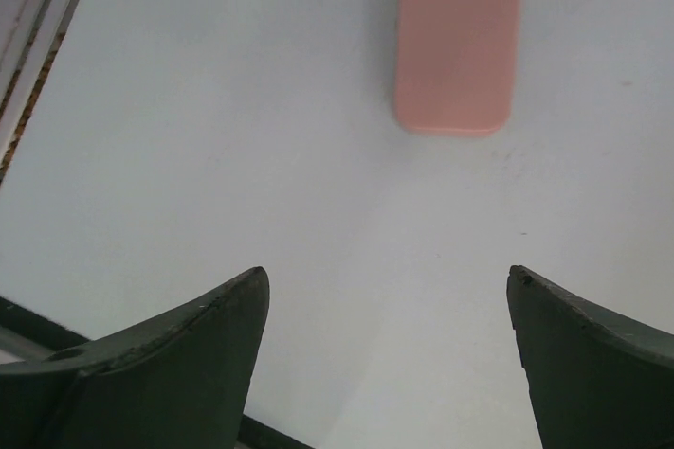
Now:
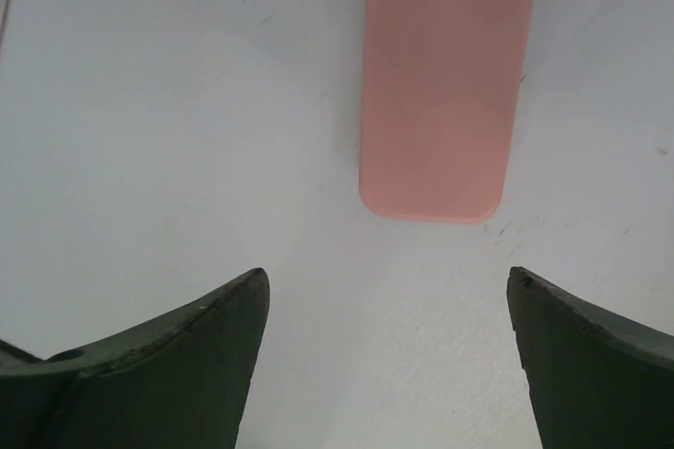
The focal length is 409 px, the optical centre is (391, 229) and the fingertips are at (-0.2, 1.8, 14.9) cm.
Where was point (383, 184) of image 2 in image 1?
[411, 95]
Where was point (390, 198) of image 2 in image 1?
[417, 108]
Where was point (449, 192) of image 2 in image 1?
[468, 102]
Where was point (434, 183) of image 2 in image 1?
[455, 94]
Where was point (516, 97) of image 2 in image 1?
[519, 7]
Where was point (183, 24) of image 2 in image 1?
out of view
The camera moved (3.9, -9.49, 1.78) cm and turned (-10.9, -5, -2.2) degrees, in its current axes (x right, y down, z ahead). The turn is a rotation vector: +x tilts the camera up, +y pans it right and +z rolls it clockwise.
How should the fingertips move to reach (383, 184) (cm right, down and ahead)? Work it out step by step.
In image 1: (411, 95)
Lens distortion: small
Corrected for the turn = (411, 95) rotated by (10.9, 5, 2.2) degrees = (458, 2)
Shift in y = 2 − 184 = -182 px
Pixels from centre = 2 − 229 = -227 px
Depth = (focal length × move down − pixels from centre × move ahead) ÷ shift = (409 × (-9.49) − (-227) × 1.78) ÷ (-182) = (-3881.41 − (-404.06)) ÷ (-182) = -3477.35 ÷ (-182) = 19.1 cm
Right of the camera = (x − centre x) × depth ÷ focal length = (383 − 391) × 19.1 ÷ 409 = -0.4 cm
Down from the camera = (y − centre y) × depth ÷ focal length = (184 − 229) × 19.1 ÷ 409 = -2.1 cm
Offset = (right, down, depth) − fingertips = (-0.4, -2.1, 19.1) − (-0.2, 1.8, 14.9) = (-0.2, -3.9, 4.2) cm
Is that point where the fingertips would close? no
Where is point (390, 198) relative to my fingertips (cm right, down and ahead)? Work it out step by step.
In image 1: (417, 108)
Lens distortion: small
Corrected for the turn = (417, 108) rotated by (10.9, 5, 2.2) degrees = (463, 17)
Shift in y = 17 − 198 = -181 px
Pixels from centre = 17 − 229 = -212 px
Depth = (focal length × move down − pixels from centre × move ahead) ÷ shift = (409 × (-9.49) − (-212) × 1.78) ÷ (-181) = (-3881.41 − (-377.36)) ÷ (-181) = -3504.05 ÷ (-181) = 19.4 cm
Right of the camera = (x − centre x) × depth ÷ focal length = (390 − 391) × 19.4 ÷ 409 = 0.0 cm
Down from the camera = (y − centre y) × depth ÷ focal length = (198 − 229) × 19.4 ÷ 409 = -1.5 cm
Offset = (right, down, depth) − fingertips = (0.0, -1.5, 19.4) − (-0.2, 1.8, 14.9) = (0.2, -3.3, 4.5) cm
Is that point where the fingertips would close? no
